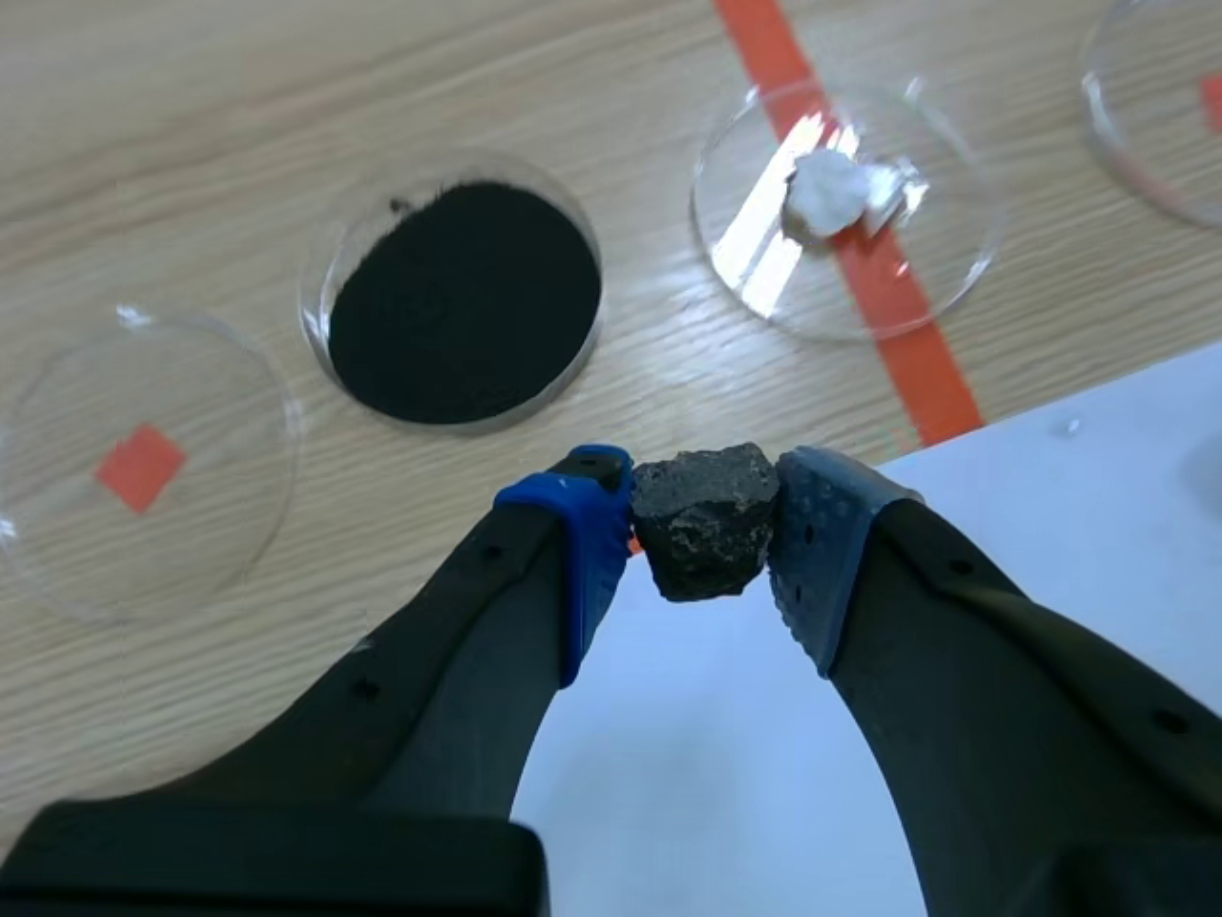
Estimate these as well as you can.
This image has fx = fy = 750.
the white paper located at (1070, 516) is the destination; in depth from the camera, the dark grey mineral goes farther
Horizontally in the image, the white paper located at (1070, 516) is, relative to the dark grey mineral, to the right.
